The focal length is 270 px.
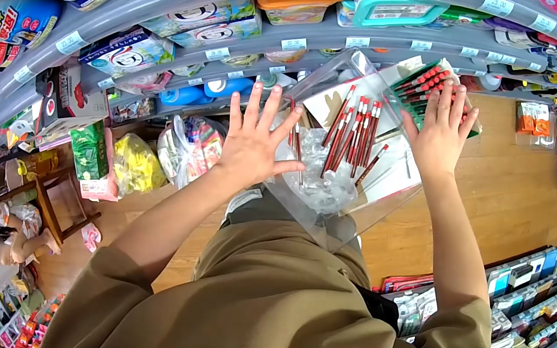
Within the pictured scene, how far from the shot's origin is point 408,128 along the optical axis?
43.1 centimetres

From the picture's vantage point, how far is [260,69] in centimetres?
77.2

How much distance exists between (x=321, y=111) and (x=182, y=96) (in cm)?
58.5

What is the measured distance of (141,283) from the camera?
308 mm

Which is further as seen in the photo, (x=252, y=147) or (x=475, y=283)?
(x=252, y=147)

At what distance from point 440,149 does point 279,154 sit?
0.305m

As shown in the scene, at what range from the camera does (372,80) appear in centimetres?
55.5

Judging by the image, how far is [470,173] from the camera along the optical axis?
4.370 ft

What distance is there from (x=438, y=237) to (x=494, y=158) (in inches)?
55.26

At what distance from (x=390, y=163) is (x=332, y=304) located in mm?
424

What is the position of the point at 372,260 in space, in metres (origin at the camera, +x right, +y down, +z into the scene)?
(0.546, 0.513, 1.473)

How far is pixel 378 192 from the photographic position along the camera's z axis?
62.1cm

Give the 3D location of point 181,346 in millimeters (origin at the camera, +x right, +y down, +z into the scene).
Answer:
(-97, 155, 202)

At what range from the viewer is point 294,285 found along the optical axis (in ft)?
0.933

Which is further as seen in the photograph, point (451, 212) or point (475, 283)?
point (451, 212)

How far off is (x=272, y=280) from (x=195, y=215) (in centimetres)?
15.0

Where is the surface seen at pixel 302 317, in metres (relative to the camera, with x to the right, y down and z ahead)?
(0.021, 0.150, 0.256)

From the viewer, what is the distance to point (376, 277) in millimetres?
1488

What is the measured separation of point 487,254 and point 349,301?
177.1 centimetres

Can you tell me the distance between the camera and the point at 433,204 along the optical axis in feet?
1.242
